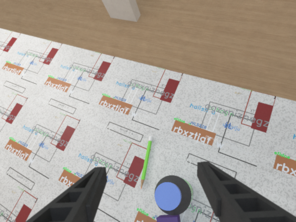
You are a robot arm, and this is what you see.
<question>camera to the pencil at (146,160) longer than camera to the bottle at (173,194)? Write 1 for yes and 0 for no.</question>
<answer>1</answer>
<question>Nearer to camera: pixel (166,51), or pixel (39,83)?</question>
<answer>pixel (39,83)</answer>
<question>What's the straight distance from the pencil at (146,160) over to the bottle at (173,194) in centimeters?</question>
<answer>16.9</answer>
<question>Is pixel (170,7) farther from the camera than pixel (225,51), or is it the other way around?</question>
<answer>pixel (170,7)</answer>
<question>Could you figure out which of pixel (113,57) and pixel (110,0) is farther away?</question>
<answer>pixel (110,0)</answer>
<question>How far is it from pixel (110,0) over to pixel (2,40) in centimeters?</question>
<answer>109.1</answer>
